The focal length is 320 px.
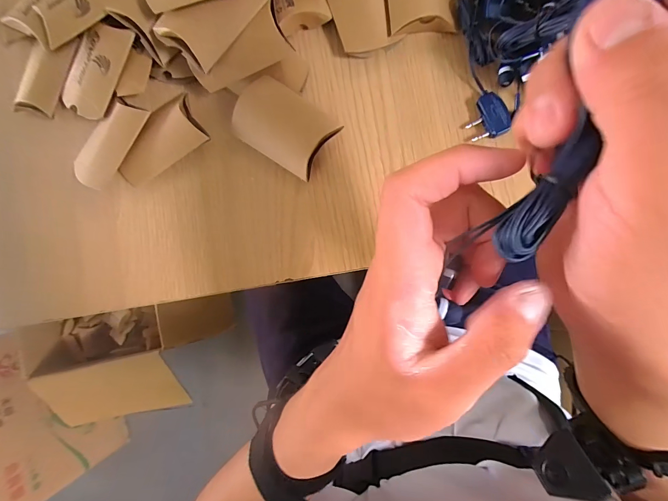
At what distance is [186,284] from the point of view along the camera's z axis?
0.287m

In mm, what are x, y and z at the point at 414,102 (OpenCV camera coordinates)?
(68, -126, 270)

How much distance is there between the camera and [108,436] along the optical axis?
1.017 metres

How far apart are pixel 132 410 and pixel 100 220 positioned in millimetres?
1076

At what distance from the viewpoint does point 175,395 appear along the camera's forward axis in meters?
1.236

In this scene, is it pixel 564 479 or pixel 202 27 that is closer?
pixel 564 479

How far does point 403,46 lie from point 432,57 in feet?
0.087

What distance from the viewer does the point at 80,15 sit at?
0.272 metres

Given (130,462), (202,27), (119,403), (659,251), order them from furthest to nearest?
1. (130,462)
2. (119,403)
3. (202,27)
4. (659,251)

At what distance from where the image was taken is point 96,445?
98.7cm

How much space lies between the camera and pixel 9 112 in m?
0.312

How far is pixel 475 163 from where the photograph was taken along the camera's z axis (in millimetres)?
117

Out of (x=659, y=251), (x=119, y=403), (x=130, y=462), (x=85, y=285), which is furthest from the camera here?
(x=130, y=462)

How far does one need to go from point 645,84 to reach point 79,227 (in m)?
0.404

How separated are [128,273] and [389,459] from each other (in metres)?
0.316

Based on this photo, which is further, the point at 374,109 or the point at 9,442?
the point at 9,442

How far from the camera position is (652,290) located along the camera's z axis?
98 millimetres

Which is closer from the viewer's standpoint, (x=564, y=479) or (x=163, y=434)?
(x=564, y=479)

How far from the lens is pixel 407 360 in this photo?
4.94 inches

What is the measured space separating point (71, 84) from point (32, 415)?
950 mm

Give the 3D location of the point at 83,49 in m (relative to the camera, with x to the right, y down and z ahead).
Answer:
(-0.225, -0.180, 0.285)

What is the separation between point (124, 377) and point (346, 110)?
3.636 feet

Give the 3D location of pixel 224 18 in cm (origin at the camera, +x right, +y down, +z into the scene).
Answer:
(-8.8, -18.6, 25.5)
